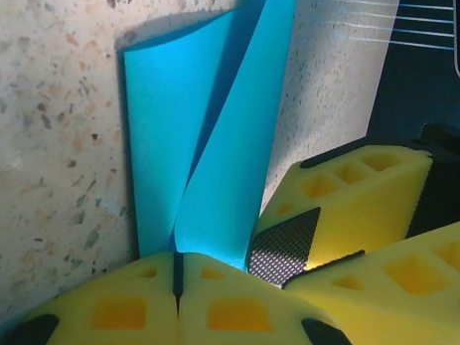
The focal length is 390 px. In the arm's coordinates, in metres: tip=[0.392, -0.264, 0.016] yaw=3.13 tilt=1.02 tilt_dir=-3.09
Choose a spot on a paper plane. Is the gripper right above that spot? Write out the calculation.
Paper plane: at (199, 162)
Spot straight below the gripper: (152, 260)
Gap right in the picture ≈ 0.014 m
Gap up in the picture ≈ 0.023 m
Picture right, in the arm's axes = (cos(yaw), sin(yaw)) = (cos(3.13), sin(3.13)) = (-1.000, 0.012)
Picture up, in the arm's axes = (-sin(yaw), cos(yaw)) = (-0.012, -1.000)
Move = gap right * picture right + gap up * picture up = 0.014 * (-1.000, 0.012) + 0.023 * (-0.012, -1.000) = (-0.014, -0.023) m
New position = tip + move = (0.392, -0.264) + (-0.014, -0.023) = (0.378, -0.287) m
Length of the move = sqrt((-0.014)^2 + (-0.023)^2) = 0.027 m
Lined up (within 0.02 m)? 0.027 >= 0.02, so no
